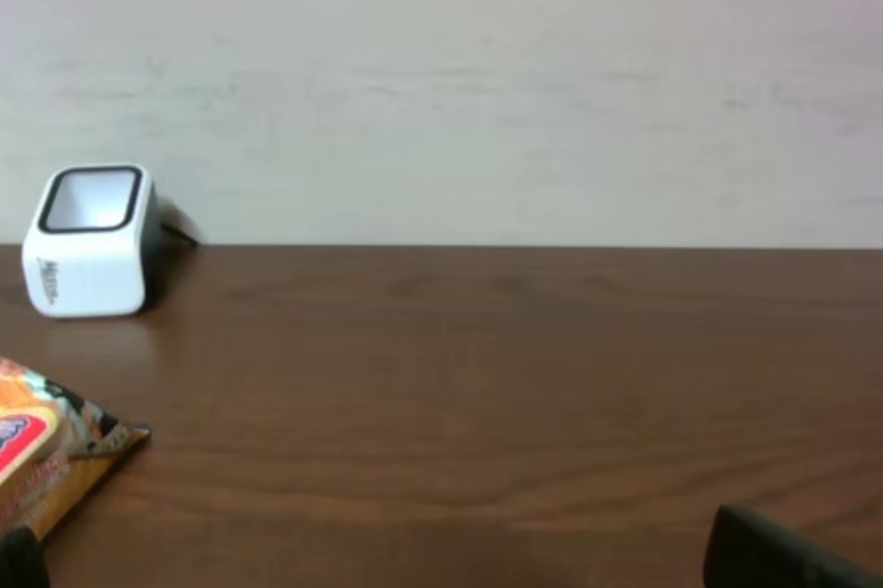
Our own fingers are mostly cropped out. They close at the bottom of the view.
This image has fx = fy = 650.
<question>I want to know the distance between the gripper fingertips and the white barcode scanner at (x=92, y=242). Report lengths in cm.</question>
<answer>roughly 43.2 cm</answer>
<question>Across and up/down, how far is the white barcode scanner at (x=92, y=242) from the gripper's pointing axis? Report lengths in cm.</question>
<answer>left 19.8 cm / down 5.6 cm</answer>
